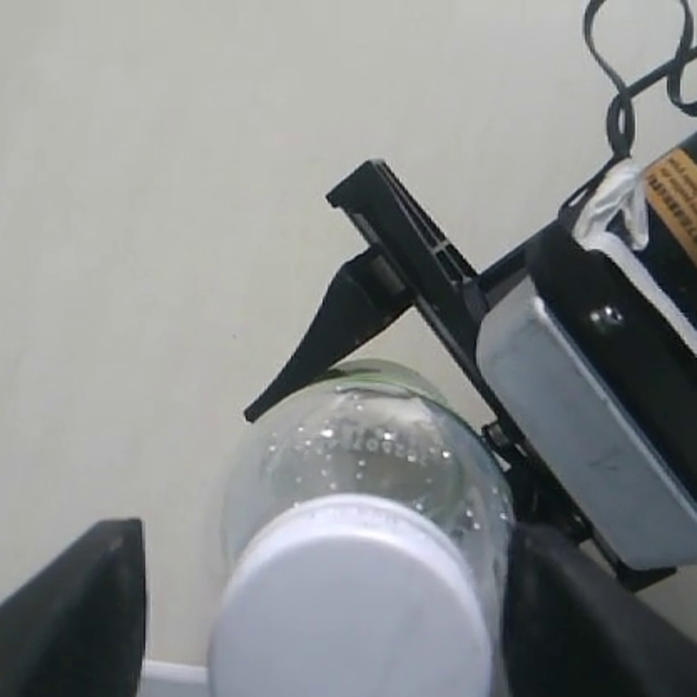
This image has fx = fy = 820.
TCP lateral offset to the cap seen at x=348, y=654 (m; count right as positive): +0.002
